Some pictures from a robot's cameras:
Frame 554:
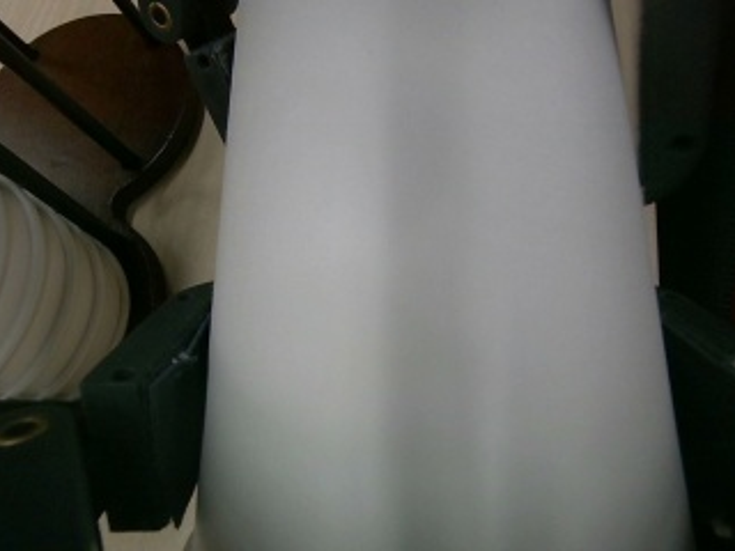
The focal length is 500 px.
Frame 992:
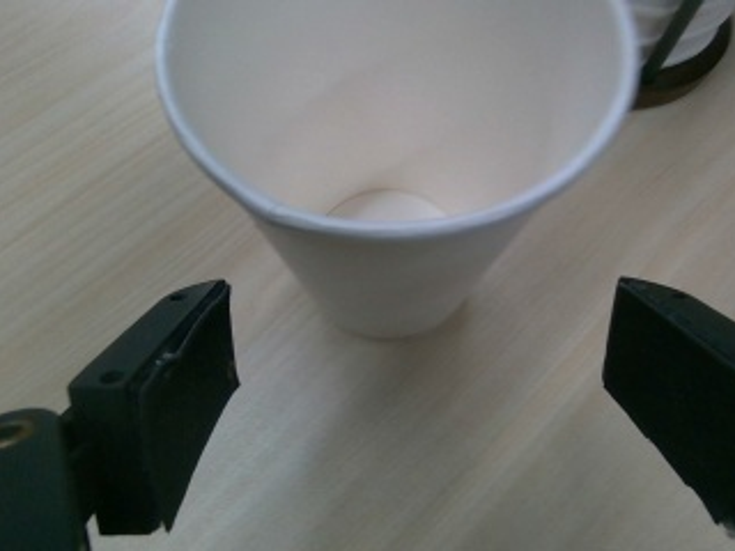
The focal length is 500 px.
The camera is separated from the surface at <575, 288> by 186 millimeters.
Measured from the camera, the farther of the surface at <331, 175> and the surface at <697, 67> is the surface at <697, 67>.
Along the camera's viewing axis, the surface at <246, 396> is 173 millimeters out.
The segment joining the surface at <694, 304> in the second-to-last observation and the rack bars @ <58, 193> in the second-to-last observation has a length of 181 millimeters.
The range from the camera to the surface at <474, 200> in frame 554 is 64 millimeters.
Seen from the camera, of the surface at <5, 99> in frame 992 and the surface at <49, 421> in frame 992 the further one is the surface at <5, 99> in frame 992.
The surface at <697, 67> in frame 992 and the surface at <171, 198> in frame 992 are 231 millimeters apart.
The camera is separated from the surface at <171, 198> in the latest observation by 206 millimeters.
